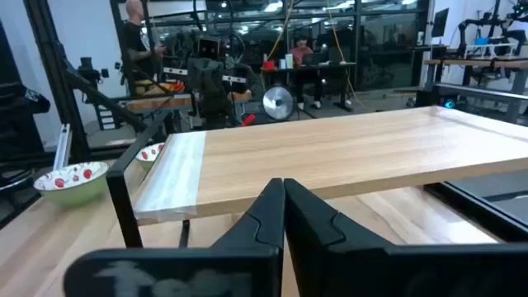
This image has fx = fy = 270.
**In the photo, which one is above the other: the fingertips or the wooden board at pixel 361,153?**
The wooden board at pixel 361,153.

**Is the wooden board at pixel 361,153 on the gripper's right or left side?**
Right.

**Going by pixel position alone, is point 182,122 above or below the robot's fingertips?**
Above.

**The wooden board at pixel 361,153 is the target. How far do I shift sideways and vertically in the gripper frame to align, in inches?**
Right by 3.3 in; down by 1.5 in.

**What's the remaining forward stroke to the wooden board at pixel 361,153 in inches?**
5.7 in.

